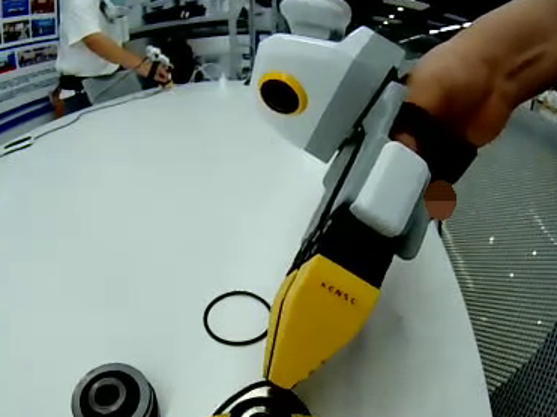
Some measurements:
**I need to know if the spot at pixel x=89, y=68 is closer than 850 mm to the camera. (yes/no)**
no

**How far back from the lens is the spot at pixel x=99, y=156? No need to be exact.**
around 482 mm

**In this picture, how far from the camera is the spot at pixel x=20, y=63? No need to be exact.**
around 1600 mm

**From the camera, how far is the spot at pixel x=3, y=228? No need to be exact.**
around 276 mm

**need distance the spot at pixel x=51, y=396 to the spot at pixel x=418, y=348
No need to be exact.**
around 216 mm

